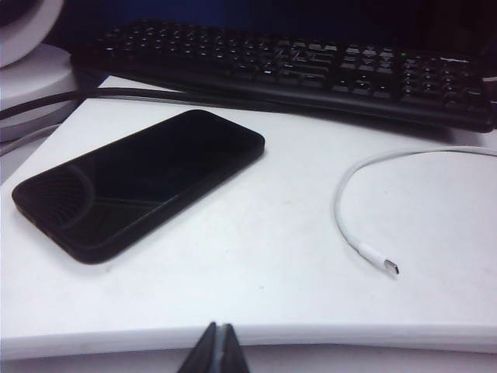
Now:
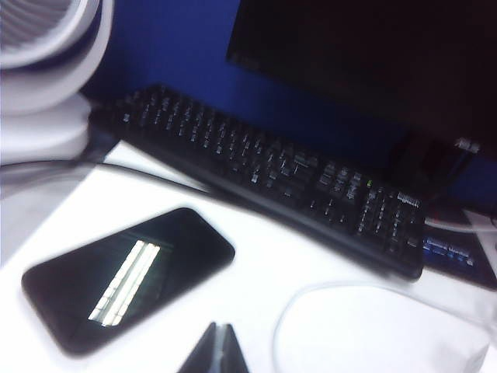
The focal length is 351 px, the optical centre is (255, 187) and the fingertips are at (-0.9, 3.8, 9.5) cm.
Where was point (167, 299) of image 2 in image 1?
[196, 194]
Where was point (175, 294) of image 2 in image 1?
[204, 189]
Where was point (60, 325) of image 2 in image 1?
[69, 231]
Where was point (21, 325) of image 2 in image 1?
[21, 242]
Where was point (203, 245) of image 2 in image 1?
[224, 138]
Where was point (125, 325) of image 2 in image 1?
[151, 222]
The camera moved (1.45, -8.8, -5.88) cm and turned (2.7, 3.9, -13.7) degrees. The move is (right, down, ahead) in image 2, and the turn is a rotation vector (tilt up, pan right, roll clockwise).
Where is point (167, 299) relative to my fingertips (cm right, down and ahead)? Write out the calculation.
Match in image 1: (196, 194)
Lens distortion: small
With the camera's turn undone = (196, 194) rotated by (-2.7, -3.9, 13.7) degrees = (169, 193)
Shift in y = 193 - 299 = -106 px
Pixels from centre = 193 - 187 = 6 px
Depth = (focal length × move down - pixels from centre × move ahead) / shift = (351 × (-8.8) - 6 × (-5.88)) / (-106) = (-3088.8 - (-35.28)) / (-106) = -3053.52 / (-106) = 28.8 cm
Right of the camera = (x - centre x) × depth / focal length = (167 - 255) × 28.8 / 351 = -7.2 cm
Down from the camera = (y - centre y) × depth / focal length = (299 - 187) × 28.8 / 351 = 9.2 cm
Offset = (right, down, depth) - fingertips = (-7.2, 9.2, 28.8) - (-0.9, 3.8, 9.5) = (-6.3, 5.4, 19.3) cm
Would the fingertips close on that exact spot? no
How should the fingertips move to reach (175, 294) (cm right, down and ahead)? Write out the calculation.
Match in image 1: (204, 189)
Lens distortion: small
With the camera's turn undone = (204, 189) rotated by (-2.7, -3.9, 13.7) degrees = (179, 190)
Shift in y = 190 - 294 = -104 px
Pixels from centre = 190 - 187 = 3 px
Depth = (focal length × move down - pixels from centre × move ahead) / shift = (351 × (-8.8) - 3 × (-5.88)) / (-104) = (-3088.8 - (-17.64)) / (-104) = -3071.16 / (-104) = 29.5 cm
Right of the camera = (x - centre x) × depth / focal length = (175 - 255) × 29.5 / 351 = -6.7 cm
Down from the camera = (y - centre y) × depth / focal length = (294 - 187) × 29.5 / 351 = 9.0 cm
Offset = (right, down, depth) - fingertips = (-6.7, 9.0, 29.5) - (-0.9, 3.8, 9.5) = (-5.8, 5.2, 20.0) cm
Would the fingertips close on that exact spot? no
